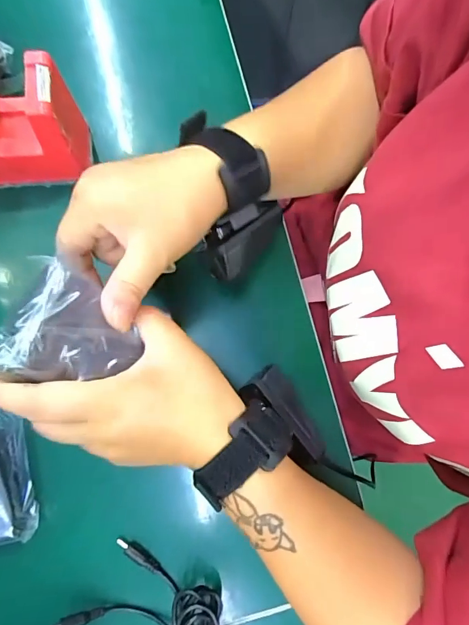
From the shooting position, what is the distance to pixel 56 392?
0.21 meters

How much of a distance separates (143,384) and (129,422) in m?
0.02

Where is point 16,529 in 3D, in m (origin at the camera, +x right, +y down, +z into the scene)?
(-0.138, 0.141, 0.260)

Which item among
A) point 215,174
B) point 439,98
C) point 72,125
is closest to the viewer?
point 439,98

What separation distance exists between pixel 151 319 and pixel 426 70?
0.21 metres

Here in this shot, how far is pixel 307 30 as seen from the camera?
0.70 meters

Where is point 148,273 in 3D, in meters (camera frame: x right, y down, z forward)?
(-0.048, -0.020, 0.238)

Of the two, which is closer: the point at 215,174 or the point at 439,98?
the point at 439,98

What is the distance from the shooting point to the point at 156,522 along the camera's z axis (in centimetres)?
30.0

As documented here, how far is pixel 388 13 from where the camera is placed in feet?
0.89

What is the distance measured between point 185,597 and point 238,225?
24.4 centimetres

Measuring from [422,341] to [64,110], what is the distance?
0.906 ft

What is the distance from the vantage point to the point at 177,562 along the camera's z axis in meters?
0.28

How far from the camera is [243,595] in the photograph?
0.27 metres

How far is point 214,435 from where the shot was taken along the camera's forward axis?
0.22 meters

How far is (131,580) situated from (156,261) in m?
0.22

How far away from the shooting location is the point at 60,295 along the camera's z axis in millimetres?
218

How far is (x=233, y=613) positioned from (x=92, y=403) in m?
0.18

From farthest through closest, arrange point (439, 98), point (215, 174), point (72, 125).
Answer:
point (72, 125) → point (215, 174) → point (439, 98)

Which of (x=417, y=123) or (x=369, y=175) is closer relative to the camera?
(x=417, y=123)

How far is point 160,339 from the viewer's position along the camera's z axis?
0.24 metres

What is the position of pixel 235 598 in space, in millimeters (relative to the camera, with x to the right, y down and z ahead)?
(1, 198, 269)
